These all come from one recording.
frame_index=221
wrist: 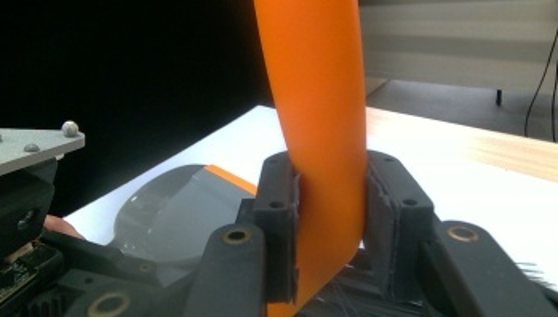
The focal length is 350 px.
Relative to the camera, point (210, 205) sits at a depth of 15.6 in.
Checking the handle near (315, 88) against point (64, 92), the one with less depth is the handle near (315, 88).
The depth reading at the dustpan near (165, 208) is 16.1 in.
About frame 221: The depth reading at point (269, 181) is 3.5 in.
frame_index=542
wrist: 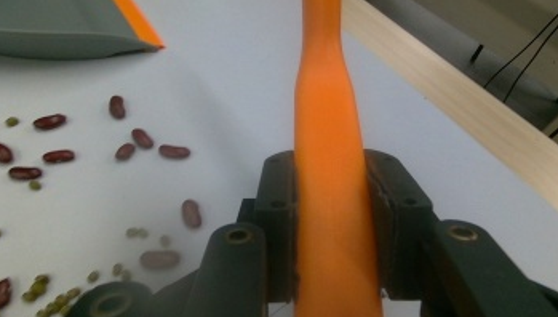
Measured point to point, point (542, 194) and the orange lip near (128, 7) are 13.9 in apart.
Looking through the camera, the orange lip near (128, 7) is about 11.1 in away.
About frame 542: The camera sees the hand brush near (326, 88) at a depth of 3.6 in.
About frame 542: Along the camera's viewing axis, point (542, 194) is 9.9 in out.
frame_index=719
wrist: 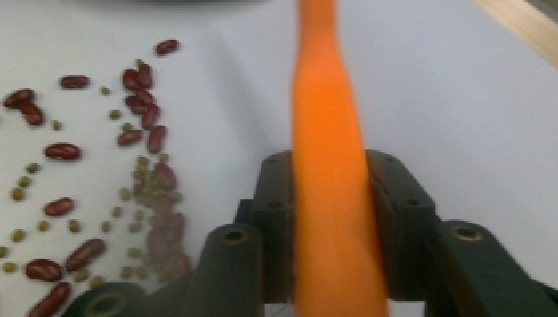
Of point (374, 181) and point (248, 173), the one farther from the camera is point (248, 173).
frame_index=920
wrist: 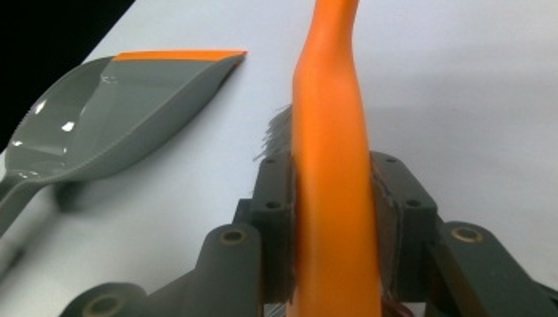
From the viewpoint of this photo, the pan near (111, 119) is 11.6 in away.
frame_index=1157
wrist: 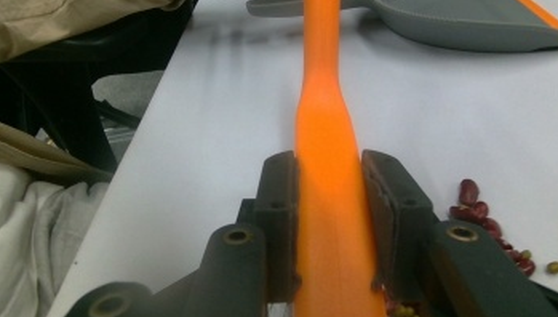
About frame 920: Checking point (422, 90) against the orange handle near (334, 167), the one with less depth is the orange handle near (334, 167).
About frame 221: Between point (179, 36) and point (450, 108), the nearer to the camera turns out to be point (179, 36).
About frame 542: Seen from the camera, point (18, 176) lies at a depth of 7.0 in.
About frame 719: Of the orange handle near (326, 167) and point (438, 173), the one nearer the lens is the orange handle near (326, 167).
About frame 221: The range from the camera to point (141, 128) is 35.2 in.
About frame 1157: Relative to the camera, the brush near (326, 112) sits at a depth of 4.3 in.
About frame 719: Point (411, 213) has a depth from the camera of 2.8 in.
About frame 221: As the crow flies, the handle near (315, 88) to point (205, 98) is 37.8 in.
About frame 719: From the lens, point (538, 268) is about 6.3 in away.
